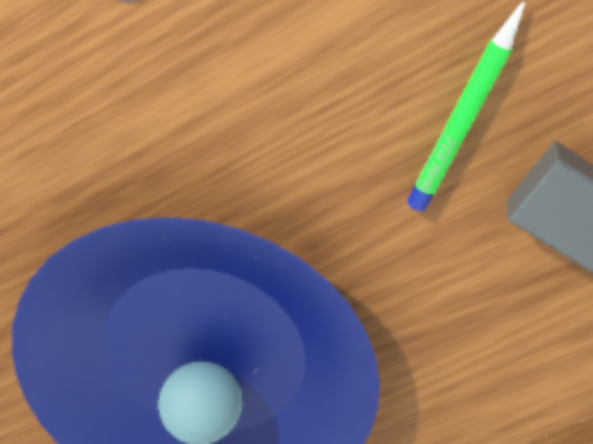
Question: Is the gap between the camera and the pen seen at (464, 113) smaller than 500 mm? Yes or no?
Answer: yes

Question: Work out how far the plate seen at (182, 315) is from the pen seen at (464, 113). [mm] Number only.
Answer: 174

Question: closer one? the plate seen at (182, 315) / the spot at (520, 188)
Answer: spot at (520, 188)

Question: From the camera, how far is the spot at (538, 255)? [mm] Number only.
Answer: 428

